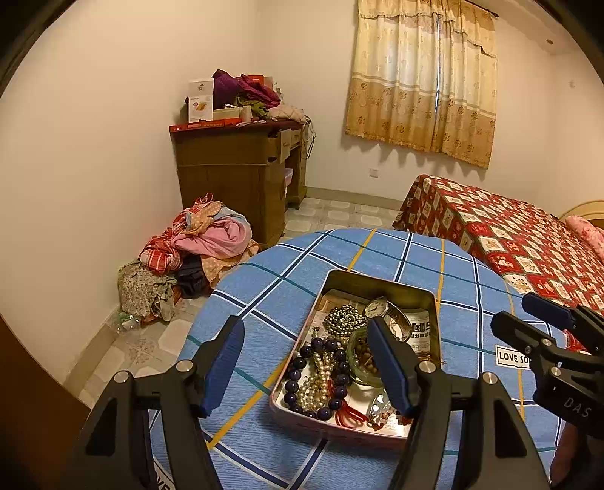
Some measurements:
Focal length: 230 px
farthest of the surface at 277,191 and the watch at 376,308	surface at 277,191
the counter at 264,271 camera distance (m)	0.348
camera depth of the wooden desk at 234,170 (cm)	110.8
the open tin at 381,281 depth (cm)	29.2
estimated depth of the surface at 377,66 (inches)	55.8
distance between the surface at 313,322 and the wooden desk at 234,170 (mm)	1058
